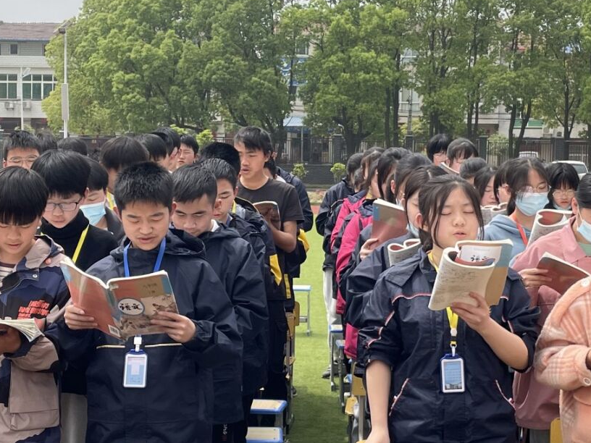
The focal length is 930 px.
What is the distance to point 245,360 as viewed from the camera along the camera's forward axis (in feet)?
14.4

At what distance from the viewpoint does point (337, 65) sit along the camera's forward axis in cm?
3887

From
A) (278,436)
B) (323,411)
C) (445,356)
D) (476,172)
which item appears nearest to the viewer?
(445,356)

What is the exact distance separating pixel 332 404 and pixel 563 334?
457cm

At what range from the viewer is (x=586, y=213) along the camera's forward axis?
435cm

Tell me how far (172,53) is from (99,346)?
38.4m

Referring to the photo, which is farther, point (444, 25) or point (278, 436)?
point (444, 25)

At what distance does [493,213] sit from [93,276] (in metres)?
3.08

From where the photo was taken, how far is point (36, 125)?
2513 inches

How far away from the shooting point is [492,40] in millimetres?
39453

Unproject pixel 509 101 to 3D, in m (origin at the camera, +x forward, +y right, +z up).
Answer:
(39.57, 9.13, 5.11)

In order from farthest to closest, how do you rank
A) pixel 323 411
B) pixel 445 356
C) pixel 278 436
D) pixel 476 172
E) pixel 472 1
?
pixel 472 1 > pixel 323 411 > pixel 476 172 > pixel 278 436 > pixel 445 356

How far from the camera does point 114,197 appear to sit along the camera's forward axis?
3742 mm

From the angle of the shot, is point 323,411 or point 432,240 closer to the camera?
point 432,240

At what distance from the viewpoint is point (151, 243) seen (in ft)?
12.1

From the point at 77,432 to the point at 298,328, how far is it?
7.26m

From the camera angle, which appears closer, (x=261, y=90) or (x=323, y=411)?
(x=323, y=411)

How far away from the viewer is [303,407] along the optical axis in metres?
7.78

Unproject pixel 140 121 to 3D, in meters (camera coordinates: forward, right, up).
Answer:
(41.59, -6.89, 4.47)

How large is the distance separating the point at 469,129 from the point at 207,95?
38.3 ft

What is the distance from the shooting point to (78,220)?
15.5 ft

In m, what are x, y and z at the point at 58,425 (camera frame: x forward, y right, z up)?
(3.67, -0.93, -0.80)

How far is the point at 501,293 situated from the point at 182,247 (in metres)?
1.27
